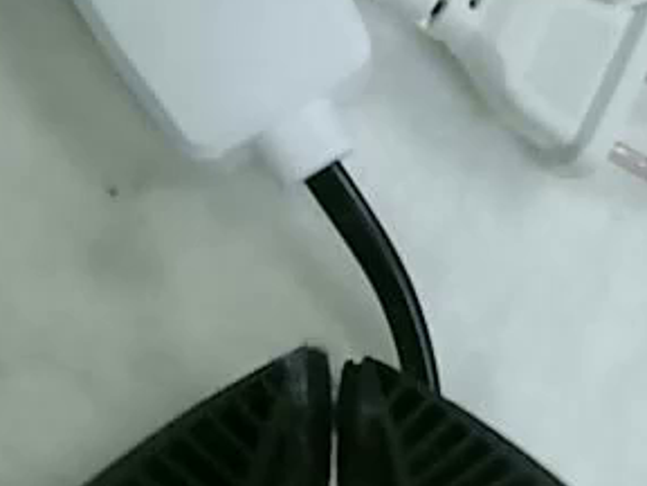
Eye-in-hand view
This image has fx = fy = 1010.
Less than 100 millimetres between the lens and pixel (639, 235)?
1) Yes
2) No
2) No

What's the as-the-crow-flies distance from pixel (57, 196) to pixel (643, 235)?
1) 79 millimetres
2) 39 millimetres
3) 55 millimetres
1) 79 millimetres

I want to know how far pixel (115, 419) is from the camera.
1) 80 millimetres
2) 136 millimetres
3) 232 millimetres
2) 136 millimetres

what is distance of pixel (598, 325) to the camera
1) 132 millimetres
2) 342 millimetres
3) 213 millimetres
1) 132 millimetres

